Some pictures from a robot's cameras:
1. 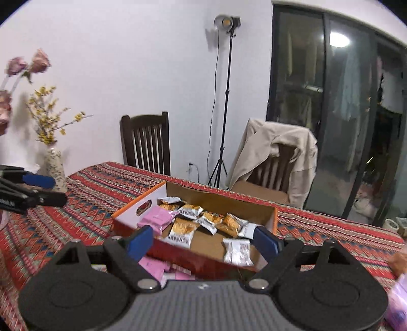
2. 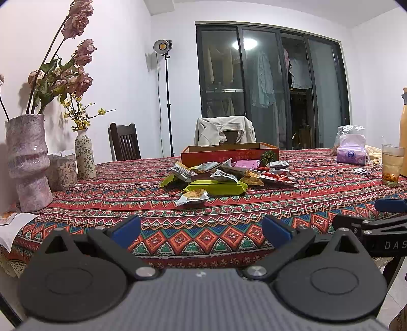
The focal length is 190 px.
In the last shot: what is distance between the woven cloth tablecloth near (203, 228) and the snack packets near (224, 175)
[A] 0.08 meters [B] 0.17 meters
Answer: B
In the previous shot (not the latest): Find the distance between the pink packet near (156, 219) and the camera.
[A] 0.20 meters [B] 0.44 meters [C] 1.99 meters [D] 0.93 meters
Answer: B
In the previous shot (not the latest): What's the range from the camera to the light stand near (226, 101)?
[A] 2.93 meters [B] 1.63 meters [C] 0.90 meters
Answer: B
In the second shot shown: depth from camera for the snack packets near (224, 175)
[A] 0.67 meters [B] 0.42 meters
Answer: B
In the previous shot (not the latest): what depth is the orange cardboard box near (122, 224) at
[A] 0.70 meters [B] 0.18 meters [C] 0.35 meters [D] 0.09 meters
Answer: C
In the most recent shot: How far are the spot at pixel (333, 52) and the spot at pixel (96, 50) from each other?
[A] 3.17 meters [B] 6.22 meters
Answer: A
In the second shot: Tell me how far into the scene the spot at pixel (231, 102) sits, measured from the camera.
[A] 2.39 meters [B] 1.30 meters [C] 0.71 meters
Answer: A
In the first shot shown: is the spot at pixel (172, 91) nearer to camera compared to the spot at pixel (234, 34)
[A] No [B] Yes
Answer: B
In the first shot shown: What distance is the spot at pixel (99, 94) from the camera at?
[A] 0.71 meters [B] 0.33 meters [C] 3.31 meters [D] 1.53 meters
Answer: A
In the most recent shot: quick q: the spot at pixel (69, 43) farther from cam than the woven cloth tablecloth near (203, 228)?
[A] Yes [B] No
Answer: A
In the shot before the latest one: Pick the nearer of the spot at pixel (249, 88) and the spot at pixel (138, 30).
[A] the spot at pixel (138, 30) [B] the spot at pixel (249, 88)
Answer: A
